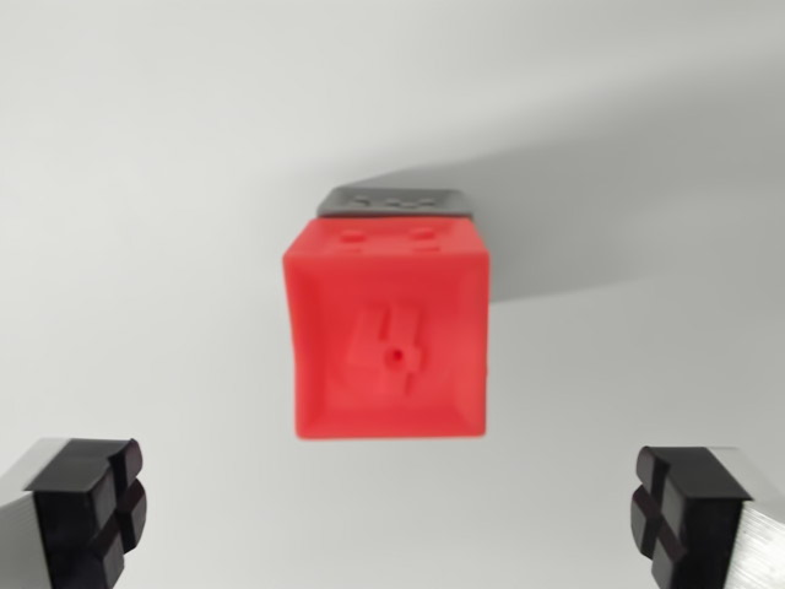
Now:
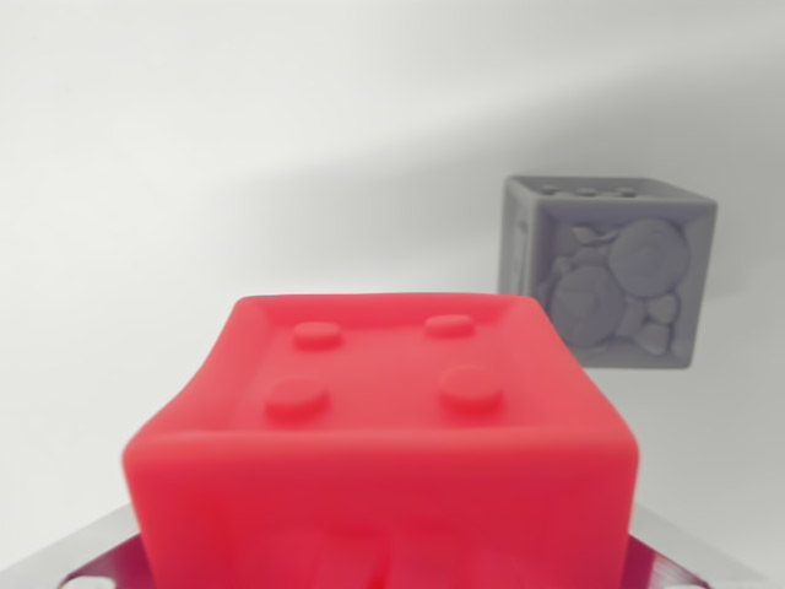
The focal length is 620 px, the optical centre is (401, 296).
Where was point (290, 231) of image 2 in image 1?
[142, 235]
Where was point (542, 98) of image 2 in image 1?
[359, 119]
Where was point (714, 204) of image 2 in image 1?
[470, 214]
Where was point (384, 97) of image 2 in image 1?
[218, 116]
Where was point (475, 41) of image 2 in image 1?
[295, 68]
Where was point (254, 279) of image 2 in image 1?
[112, 278]
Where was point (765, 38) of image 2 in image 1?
[552, 66]
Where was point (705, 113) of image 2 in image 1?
[504, 132]
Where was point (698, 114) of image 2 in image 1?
[497, 133]
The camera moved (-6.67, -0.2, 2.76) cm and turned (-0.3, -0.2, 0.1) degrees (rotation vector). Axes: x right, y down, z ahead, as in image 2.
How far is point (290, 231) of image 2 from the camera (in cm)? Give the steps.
Match in image 1: (142, 235)
Lens distortion: small
Corrected for the turn = (142, 235) rotated by (0.3, 0.2, -0.1) degrees = (144, 232)
Disparity in x = 144 - 290 = -146 px
Pixels from centre = 144 - 401 = -257 px
Depth = (focal length * move right - pixels from centre * move ahead) / disparity = (620 * (-6.67) - (-257) * 2.76) / (-146) = (-4135.4 - (-709.32)) / (-146) = -3426.08 / (-146) = 23.5 cm
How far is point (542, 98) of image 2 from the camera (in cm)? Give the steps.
Match in image 1: (359, 119)
Lens distortion: small
Corrected for the turn = (359, 119) rotated by (0.3, 0.2, -0.1) degrees = (361, 116)
Disparity in x = 361 - 542 = -181 px
Pixels from centre = 361 - 401 = -40 px
Depth = (focal length * move right - pixels from centre * move ahead) / disparity = (620 * (-6.67) - (-40) * 2.76) / (-181) = (-4135.4 - (-110.4)) / (-181) = -4025 / (-181) = 22.2 cm
